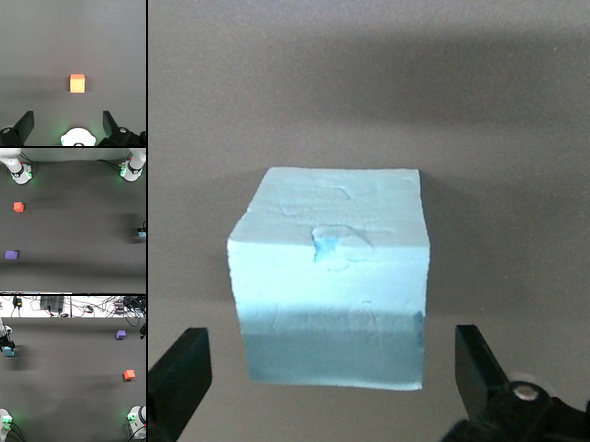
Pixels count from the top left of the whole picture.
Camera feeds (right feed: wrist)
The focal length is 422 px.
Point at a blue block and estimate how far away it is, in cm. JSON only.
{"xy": [332, 276], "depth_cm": 12.0}
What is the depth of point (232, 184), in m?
0.174
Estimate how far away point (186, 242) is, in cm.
18.9
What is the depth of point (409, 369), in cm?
13.1
